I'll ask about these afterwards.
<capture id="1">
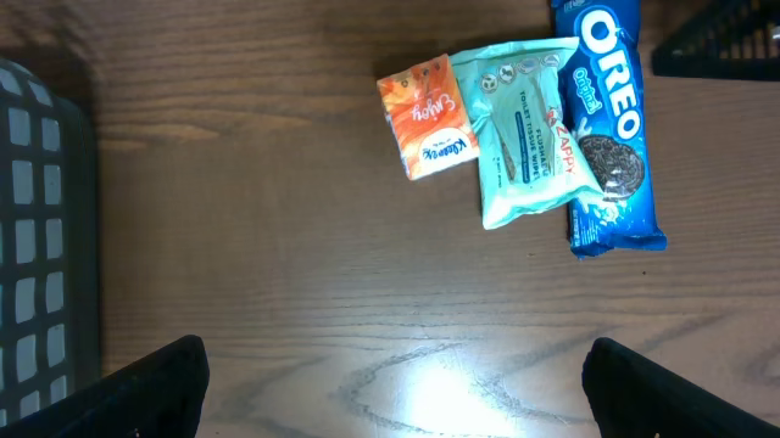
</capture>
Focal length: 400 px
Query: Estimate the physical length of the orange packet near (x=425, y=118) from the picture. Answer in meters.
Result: about 0.073 m
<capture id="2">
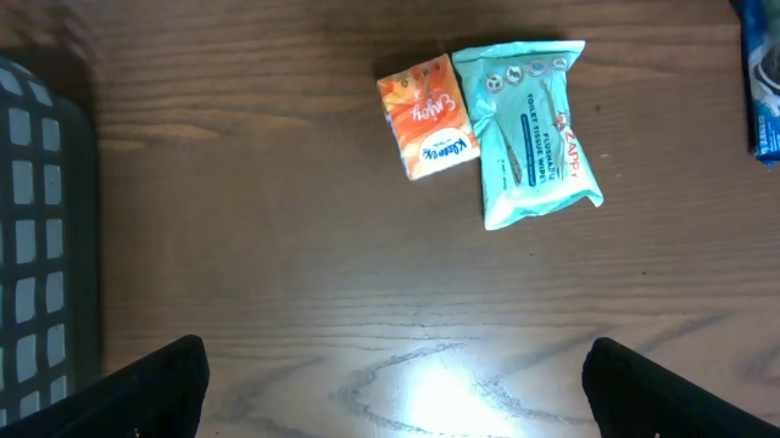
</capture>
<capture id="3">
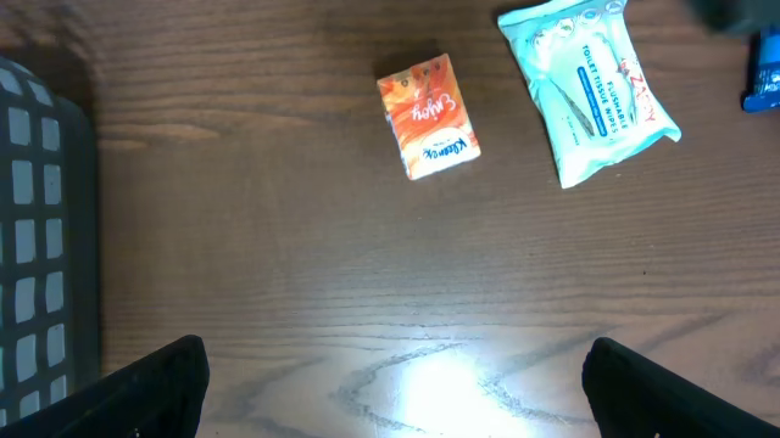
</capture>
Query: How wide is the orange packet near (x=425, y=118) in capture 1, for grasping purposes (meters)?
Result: about 0.050 m
